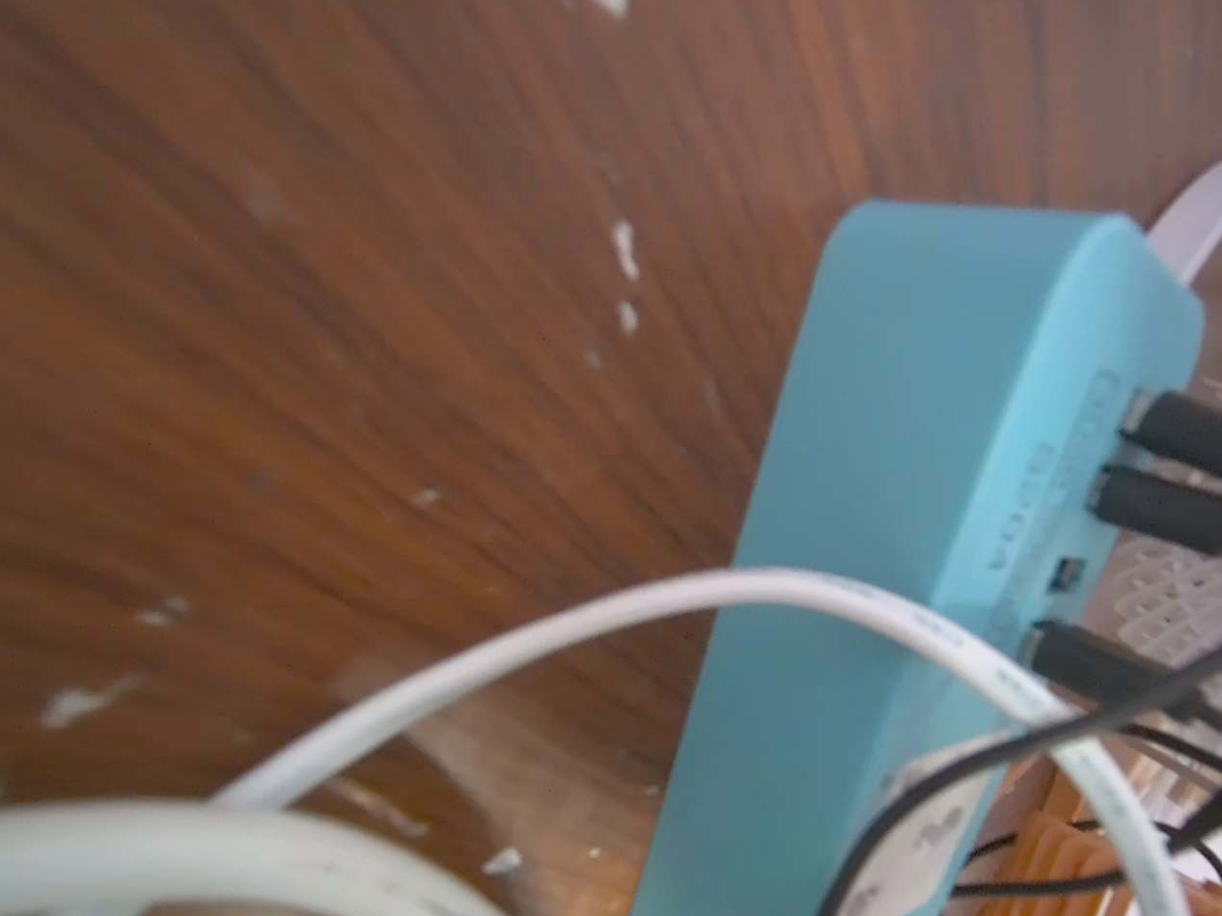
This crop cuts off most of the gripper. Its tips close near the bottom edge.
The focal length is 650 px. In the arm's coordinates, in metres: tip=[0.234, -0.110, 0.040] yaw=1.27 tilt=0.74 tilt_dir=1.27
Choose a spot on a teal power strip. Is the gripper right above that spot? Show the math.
Teal power strip: at (987, 333)
Going straight down, the gripper lands at: (603, 851)
Offset right in the image ≈ 0.040 m
Offset up in the image ≈ 0.074 m
Image right, in the arm's axes = (cos(yaw), sin(yaw)) = (cos(1.27), sin(1.27)) = (0.296, 0.955)
Image up, in the arm's axes = (-sin(yaw), cos(yaw)) = (-0.955, 0.296)
Move = offset right × image right + offset up × image up = 0.040 × (0.296, 0.955) + 0.074 × (-0.955, 0.296) = (-0.059, 0.060) m
Goal = tip + move = (0.234, -0.110) + (-0.059, 0.060) = (0.175, -0.050) m
Distance to move = √((-0.059)² + 0.060²) = 0.084 m
Lined up (within 0.02 m)? 0.084 ≥ 0.02, so no
